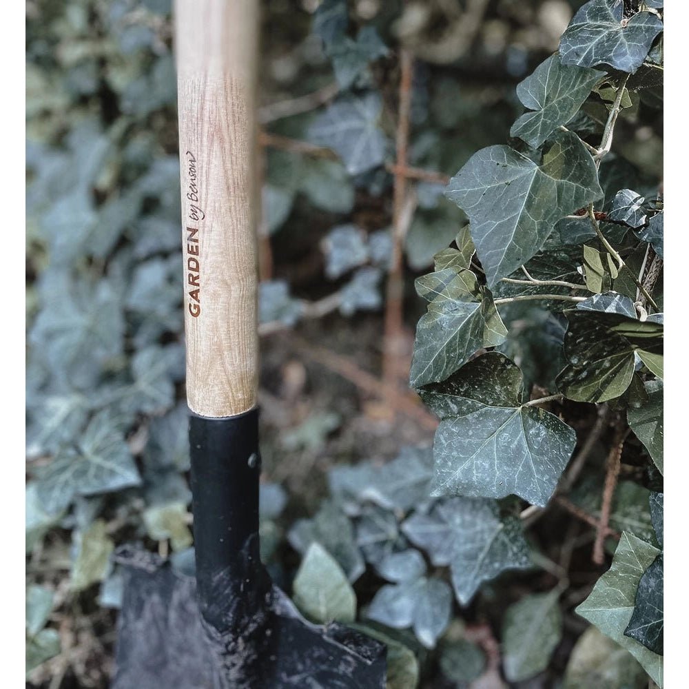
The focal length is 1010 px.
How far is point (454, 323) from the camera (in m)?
0.479
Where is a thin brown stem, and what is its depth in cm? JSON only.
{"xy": [399, 233], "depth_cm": 76.1}
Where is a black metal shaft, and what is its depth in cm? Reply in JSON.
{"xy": [226, 516], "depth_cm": 52.8}
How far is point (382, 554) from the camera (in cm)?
63.2
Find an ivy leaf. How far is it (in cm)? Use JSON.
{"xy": [495, 435], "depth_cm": 49.5}
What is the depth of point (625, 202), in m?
0.472
